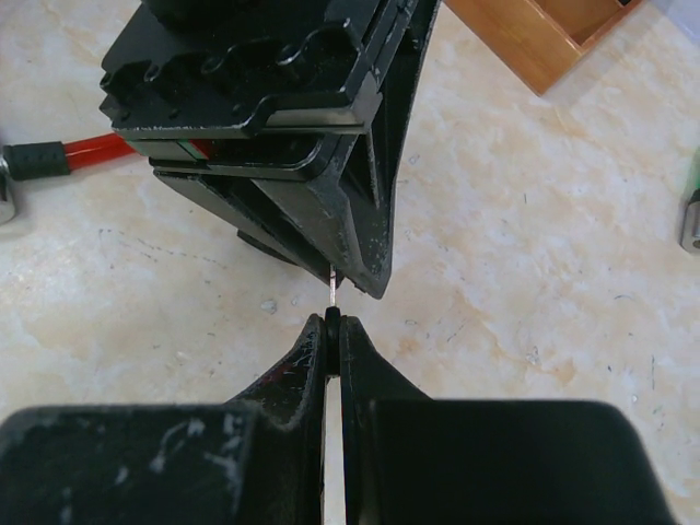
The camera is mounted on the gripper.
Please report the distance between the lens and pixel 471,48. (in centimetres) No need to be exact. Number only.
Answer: 36
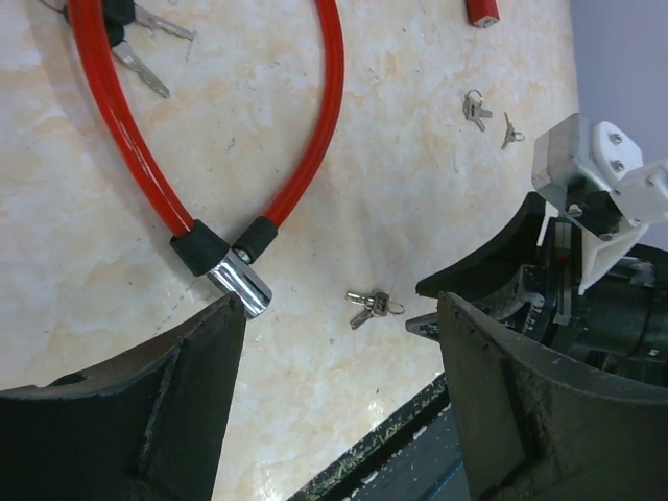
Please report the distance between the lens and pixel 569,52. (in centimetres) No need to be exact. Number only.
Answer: 58
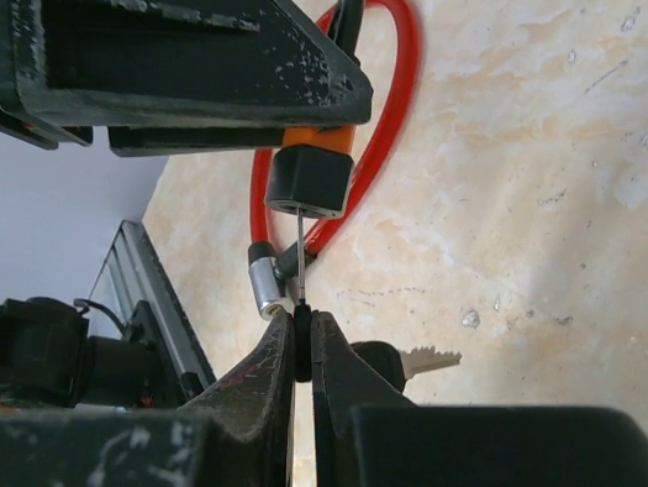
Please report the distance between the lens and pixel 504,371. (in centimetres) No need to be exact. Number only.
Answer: 21
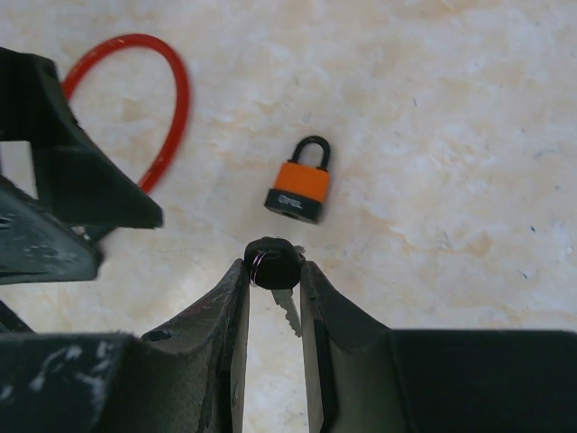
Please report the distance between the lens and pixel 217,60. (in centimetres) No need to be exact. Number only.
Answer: 35
